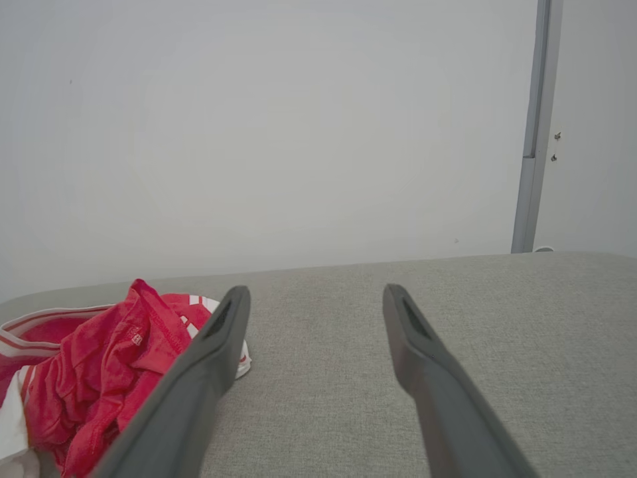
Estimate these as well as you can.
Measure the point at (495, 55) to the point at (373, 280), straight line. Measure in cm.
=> 41.4 cm
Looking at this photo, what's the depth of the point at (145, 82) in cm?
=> 56.4 cm
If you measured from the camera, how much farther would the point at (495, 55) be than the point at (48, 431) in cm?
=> 29.9 cm
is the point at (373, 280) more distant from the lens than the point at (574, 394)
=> yes
